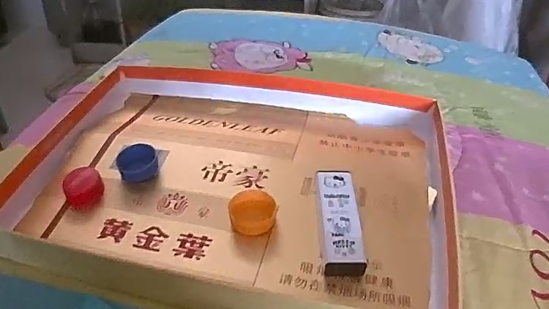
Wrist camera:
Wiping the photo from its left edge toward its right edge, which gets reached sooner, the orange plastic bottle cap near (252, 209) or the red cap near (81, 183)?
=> the red cap
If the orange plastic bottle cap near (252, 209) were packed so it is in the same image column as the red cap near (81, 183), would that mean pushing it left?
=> yes
